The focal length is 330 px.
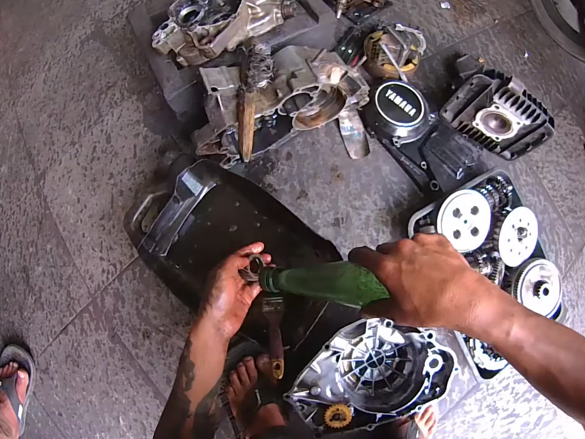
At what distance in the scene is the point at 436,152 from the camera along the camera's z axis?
55.8 cm

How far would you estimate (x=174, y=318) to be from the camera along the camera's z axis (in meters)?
0.522

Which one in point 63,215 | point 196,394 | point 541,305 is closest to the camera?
point 196,394

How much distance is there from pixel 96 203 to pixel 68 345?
28.0 centimetres

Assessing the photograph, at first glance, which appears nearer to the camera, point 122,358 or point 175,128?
point 122,358

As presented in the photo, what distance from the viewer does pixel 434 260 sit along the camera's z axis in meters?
0.263

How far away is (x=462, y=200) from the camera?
0.511 m

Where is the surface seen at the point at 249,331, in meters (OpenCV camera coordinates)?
(-0.072, 0.180, 0.514)

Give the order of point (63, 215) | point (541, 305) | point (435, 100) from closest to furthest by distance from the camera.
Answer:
point (541, 305)
point (63, 215)
point (435, 100)

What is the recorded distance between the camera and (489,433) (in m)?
0.494

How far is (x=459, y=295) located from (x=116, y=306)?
21.34 inches

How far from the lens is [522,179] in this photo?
59.7cm

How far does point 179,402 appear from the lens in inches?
13.45

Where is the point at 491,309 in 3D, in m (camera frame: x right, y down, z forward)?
(0.161, 0.070, 0.225)

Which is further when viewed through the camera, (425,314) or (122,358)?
(122,358)

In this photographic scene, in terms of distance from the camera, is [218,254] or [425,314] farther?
[218,254]

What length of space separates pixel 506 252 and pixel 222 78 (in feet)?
1.788

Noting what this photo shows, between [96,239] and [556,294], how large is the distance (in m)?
0.876

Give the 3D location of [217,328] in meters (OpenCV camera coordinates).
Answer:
(-0.094, 0.131, 0.380)

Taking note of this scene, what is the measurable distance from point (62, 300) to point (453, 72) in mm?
936

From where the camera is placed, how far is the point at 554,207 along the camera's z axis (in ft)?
1.934

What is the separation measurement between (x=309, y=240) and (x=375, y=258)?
0.244 meters

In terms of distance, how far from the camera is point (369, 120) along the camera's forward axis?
0.577 meters
